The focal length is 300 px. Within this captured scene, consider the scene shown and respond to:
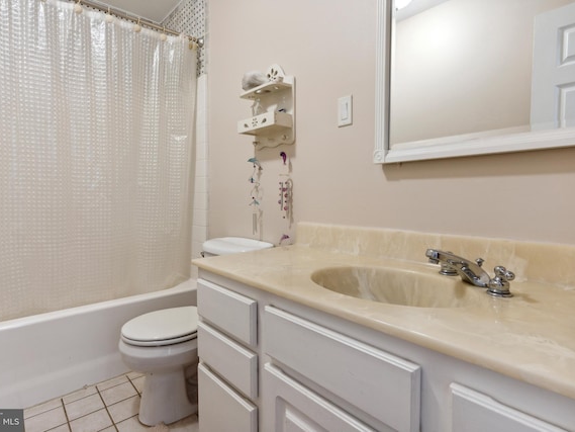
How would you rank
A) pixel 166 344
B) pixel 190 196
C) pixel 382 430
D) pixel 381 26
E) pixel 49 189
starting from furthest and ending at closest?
pixel 190 196, pixel 49 189, pixel 166 344, pixel 381 26, pixel 382 430

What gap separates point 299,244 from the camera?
1.31 meters

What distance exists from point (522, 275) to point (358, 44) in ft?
2.94

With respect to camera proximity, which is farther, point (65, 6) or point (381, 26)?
point (65, 6)

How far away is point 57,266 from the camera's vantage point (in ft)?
5.13

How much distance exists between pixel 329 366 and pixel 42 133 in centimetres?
177

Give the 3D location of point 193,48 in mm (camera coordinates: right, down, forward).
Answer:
(-622, -1107, 1964)

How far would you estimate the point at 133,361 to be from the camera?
3.98 ft

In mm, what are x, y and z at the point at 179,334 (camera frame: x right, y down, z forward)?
(-462, 504, 1265)

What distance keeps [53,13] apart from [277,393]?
80.1 inches

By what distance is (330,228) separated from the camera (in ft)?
3.95

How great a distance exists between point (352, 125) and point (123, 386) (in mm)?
1673

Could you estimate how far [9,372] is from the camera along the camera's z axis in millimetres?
1322

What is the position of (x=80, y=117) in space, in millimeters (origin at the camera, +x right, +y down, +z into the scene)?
(-1133, -535, 1603)

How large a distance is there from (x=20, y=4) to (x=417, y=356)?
217 centimetres

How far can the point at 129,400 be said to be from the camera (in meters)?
1.42

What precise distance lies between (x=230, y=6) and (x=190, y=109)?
2.13ft

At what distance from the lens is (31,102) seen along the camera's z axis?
146cm

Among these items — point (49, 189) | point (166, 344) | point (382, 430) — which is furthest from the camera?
point (49, 189)

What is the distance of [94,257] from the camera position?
1676 mm

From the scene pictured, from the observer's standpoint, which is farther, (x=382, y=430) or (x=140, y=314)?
(x=140, y=314)

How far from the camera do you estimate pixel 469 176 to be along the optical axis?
2.87 feet
